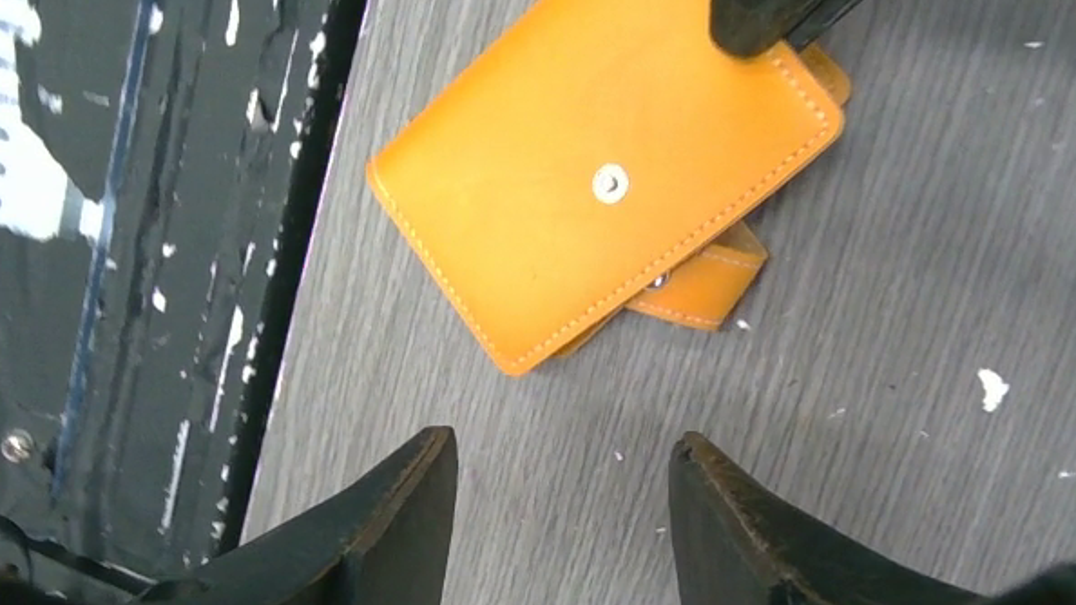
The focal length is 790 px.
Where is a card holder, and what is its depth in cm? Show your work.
Pixel: (573, 180)
Endpoints: (462, 317), (738, 60)
Apparent span = sqrt((738 - 462)**2 + (317 - 60)**2) = 377 px
Actual span ~ 9.1 cm
Depth = focal length * actual span / apparent span = 790 * 9.1 / 377 = 19.1 cm
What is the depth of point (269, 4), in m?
0.228
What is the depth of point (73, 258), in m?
0.249
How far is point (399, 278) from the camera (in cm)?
22.7
